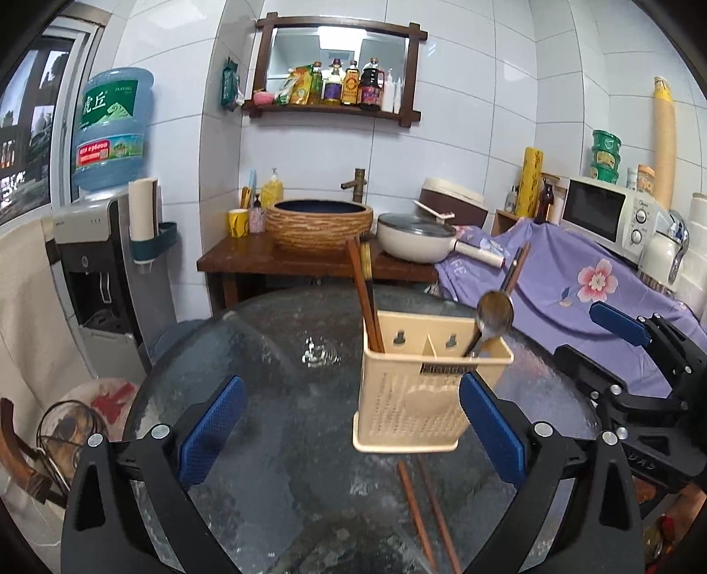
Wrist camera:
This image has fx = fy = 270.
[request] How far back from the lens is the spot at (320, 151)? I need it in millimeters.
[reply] 1073 millimeters
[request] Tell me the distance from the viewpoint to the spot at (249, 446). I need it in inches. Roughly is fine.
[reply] 11 inches
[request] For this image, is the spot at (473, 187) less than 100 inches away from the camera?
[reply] yes
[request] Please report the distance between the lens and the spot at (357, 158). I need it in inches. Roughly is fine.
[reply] 43 inches
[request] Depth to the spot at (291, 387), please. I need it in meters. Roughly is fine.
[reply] 0.38 meters
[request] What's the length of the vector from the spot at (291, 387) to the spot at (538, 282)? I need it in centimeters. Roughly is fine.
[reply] 87 centimeters
